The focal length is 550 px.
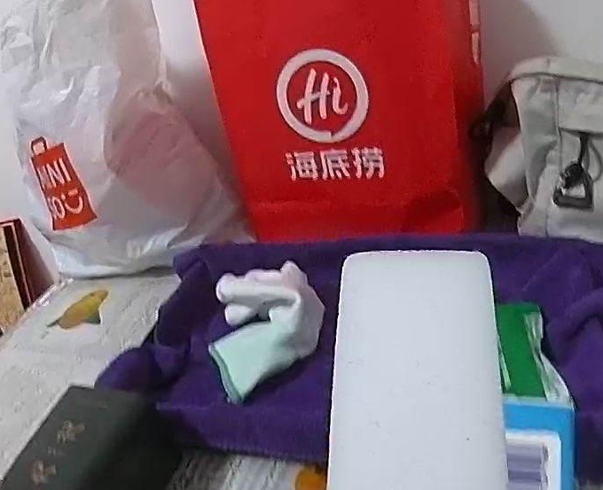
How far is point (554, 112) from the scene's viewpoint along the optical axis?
1.322 feet

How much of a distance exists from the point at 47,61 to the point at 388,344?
50.8 centimetres

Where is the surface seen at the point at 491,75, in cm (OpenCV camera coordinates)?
(18.0, -17.8, 51.1)

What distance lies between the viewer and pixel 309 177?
51.1 centimetres

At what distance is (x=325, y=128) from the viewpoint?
1.574 ft

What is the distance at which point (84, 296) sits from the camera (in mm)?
586

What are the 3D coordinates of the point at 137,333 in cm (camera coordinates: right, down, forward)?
(-15.5, 7.5, 49.2)

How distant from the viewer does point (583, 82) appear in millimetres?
379

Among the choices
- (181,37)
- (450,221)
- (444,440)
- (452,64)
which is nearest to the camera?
(444,440)

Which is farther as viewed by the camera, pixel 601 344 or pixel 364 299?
pixel 601 344

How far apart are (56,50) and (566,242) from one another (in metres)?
0.489

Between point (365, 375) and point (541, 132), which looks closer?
point (365, 375)

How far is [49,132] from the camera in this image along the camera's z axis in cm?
49.9

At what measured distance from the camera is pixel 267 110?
49.7 cm

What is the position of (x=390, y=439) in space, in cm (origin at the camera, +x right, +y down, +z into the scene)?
(1.4, 3.1, 8.3)

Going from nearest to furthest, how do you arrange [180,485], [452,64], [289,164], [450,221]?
[180,485] → [452,64] → [450,221] → [289,164]

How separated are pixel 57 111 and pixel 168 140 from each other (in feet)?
0.392

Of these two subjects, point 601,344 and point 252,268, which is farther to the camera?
point 252,268

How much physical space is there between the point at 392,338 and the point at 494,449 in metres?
0.027

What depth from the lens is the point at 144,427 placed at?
0.303 meters

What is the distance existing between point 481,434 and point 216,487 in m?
0.272

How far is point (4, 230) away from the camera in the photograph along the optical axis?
2.895 feet
